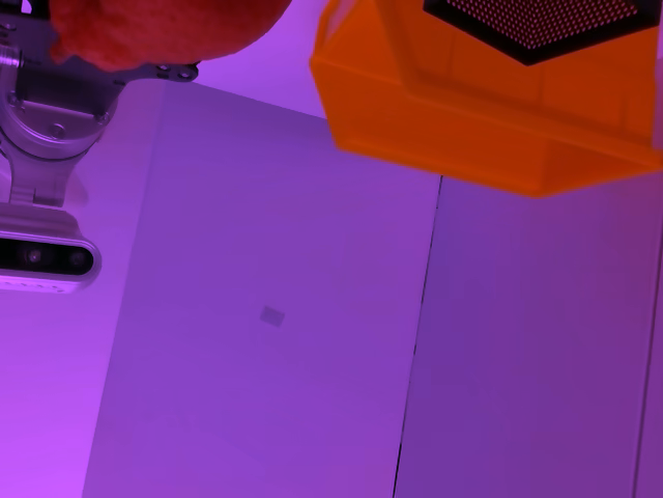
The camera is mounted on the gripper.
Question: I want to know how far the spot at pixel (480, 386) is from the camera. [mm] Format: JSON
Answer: {"value_mm": 679}

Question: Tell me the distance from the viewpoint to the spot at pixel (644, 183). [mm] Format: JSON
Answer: {"value_mm": 507}

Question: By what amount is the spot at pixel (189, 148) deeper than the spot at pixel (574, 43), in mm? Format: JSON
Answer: {"value_mm": 572}

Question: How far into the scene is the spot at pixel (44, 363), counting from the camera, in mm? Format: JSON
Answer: {"value_mm": 832}

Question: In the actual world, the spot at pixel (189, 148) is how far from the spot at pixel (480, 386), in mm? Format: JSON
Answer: {"value_mm": 494}

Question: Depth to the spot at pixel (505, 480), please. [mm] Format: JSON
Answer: {"value_mm": 607}

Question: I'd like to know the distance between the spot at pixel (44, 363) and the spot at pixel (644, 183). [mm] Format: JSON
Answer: {"value_mm": 736}

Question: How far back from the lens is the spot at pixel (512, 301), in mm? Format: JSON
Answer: {"value_mm": 653}

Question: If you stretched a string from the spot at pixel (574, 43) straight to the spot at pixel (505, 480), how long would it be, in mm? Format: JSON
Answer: {"value_mm": 447}

